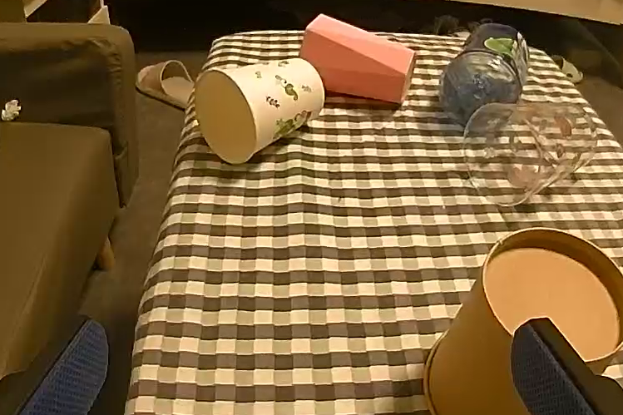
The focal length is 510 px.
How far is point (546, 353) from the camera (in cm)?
9.2
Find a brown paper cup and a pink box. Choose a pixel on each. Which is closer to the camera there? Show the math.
Brown paper cup: at (536, 270), depth: about 21.0 cm
Pink box: at (357, 64), depth: about 42.6 cm
Compare the depths: 21.0 < 42.6
Closer: brown paper cup
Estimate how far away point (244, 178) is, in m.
0.366
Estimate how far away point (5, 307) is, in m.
0.503
